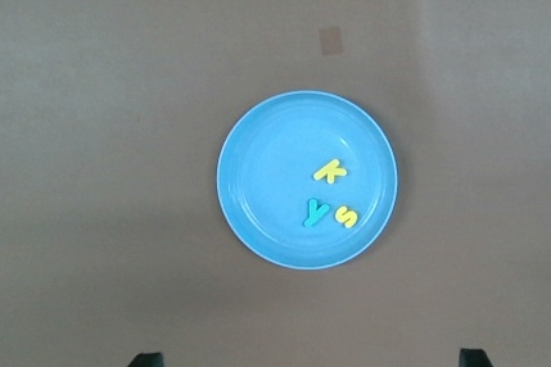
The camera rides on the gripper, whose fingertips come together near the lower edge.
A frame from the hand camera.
Q: In 3D, how far are the fingertips from the blue plate seen at 283,141?
A: 0.410 metres
